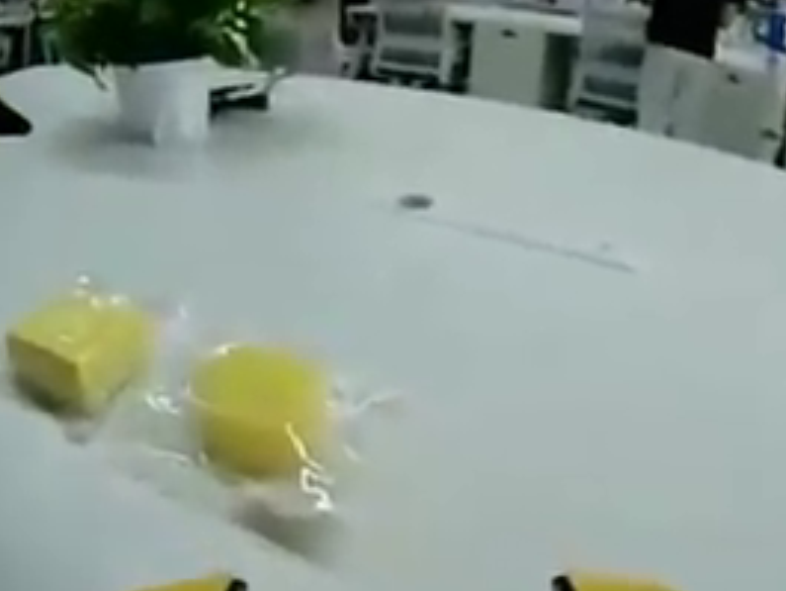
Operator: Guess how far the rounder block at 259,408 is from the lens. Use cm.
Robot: Roughly 33.1 centimeters.
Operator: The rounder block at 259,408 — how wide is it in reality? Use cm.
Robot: Roughly 8.3 centimeters.
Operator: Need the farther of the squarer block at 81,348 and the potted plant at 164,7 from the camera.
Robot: The potted plant.
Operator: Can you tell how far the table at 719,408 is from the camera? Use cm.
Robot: Roughly 39.7 centimeters.
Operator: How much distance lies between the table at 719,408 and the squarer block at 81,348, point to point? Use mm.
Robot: Roughly 432 millimeters.
